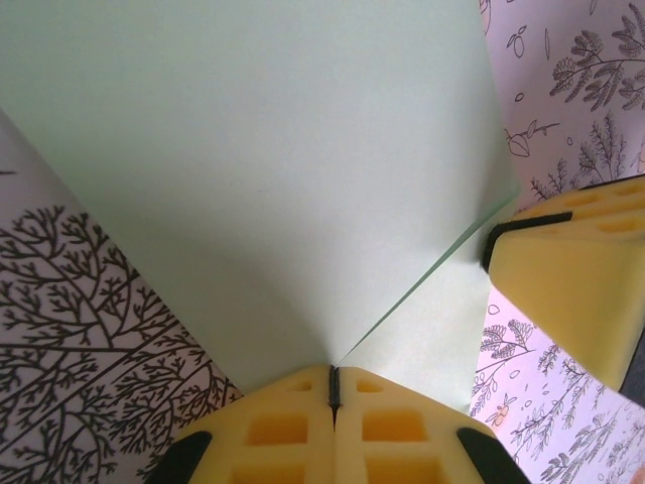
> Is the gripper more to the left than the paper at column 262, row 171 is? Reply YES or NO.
NO
